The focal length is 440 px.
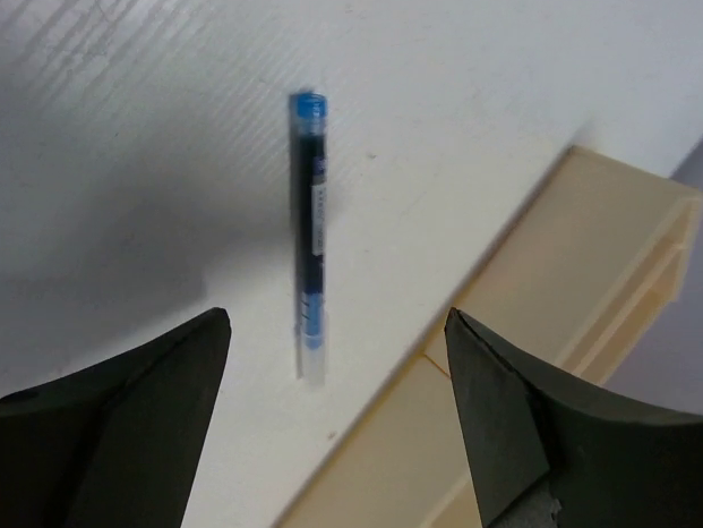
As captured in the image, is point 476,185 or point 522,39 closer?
point 522,39

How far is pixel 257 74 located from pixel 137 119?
3.6 cm

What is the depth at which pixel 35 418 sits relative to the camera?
0.197ft

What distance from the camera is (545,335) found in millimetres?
255

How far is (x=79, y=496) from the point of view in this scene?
0.229 feet

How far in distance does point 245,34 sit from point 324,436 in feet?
0.763

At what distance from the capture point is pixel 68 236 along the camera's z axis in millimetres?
120

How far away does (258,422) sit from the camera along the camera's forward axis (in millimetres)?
223

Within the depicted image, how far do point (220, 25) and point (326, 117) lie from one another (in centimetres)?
4.6

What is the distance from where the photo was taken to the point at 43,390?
8.0 centimetres

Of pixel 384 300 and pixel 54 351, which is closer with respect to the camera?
pixel 54 351

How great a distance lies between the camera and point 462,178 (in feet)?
0.735

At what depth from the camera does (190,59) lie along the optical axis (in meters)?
0.116

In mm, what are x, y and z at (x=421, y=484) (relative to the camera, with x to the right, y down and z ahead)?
(43, 134, 265)

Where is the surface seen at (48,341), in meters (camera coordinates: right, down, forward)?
(-0.090, 0.023, 0.131)

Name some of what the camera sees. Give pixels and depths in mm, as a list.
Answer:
- pen (311, 240): 170 mm
- tray (558, 321): 253 mm

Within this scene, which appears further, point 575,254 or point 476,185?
point 575,254

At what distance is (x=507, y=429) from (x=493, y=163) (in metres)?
0.174
